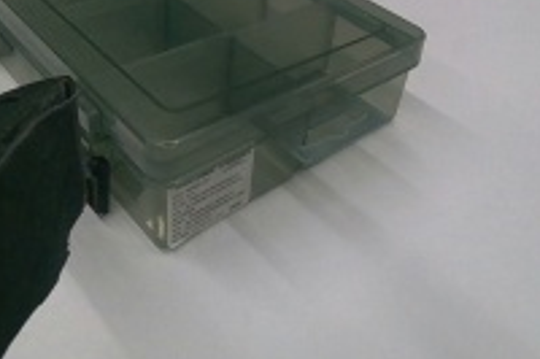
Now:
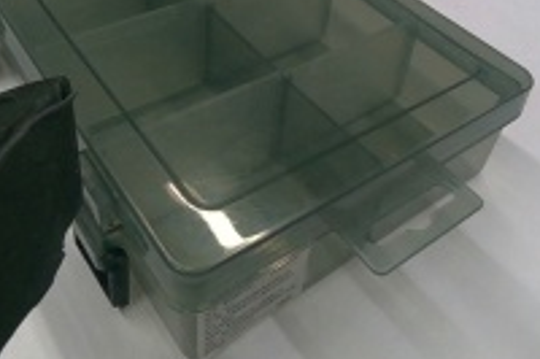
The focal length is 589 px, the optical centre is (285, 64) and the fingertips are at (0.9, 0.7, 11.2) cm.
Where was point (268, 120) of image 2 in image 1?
[218, 62]
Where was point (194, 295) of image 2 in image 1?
[164, 171]
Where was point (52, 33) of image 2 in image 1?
[43, 8]
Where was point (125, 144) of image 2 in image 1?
[109, 75]
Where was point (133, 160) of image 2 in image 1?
[115, 84]
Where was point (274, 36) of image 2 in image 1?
[220, 10]
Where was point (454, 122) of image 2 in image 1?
[363, 64]
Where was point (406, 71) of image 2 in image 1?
[326, 34]
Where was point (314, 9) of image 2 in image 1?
out of view
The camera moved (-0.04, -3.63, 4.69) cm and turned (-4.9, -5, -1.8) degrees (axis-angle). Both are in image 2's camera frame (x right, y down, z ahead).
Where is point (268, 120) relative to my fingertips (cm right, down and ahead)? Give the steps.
Same point in image 1: (218, 62)
Lens distortion: small
Without the rotation = (218, 62) rotated by (4.9, 5, 1.8) degrees = (270, 10)
Disparity in y = 10 − 120 = -110 px
Pixels from centre = 10 − 64 = -54 px
Depth = (focal length × move down − pixels from centre × move ahead) / disparity = (589 × (-3.63) − (-54) × 4.69) / (-110) = (-2138.07 − (-253.26)) / (-110) = -1884.81 / (-110) = 17.1 cm
Right of the camera = (x − centre x) × depth / focal length = (268 − 285) × 17.1 / 589 = -0.5 cm
Down from the camera = (y − centre y) × depth / focal length = (120 − 64) × 17.1 / 589 = 1.6 cm
Offset = (right, down, depth) − fingertips = (-0.5, 1.6, 17.1) − (0.9, 0.7, 11.2) = (-1.4, 0.9, 5.9) cm
Is that point where the fingertips would close? no
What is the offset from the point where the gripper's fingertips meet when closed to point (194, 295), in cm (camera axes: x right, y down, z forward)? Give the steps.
Same point in image 1: (164, 171)
Lens distortion: small
Without the rotation = (164, 171) rotated by (4.9, 5, 1.8) degrees = (215, 116)
Disparity in y = 116 − 295 = -179 px
Pixels from centre = 116 − 64 = 52 px
Depth = (focal length × move down − pixels from centre × move ahead) / disparity = (589 × (-3.63) − 52 × 4.69) / (-179) = (-2138.07 − 243.88) / (-179) = -2381.95 / (-179) = 13.3 cm
Right of the camera = (x − centre x) × depth / focal length = (194 − 285) × 13.3 / 589 = -2.1 cm
Down from the camera = (y − centre y) × depth / focal length = (295 − 64) × 13.3 / 589 = 5.2 cm
Offset = (right, down, depth) − fingertips = (-2.1, 5.2, 13.3) − (0.9, 0.7, 11.2) = (-3.0, 4.5, 2.1) cm
Is that point where the fingertips would close? no
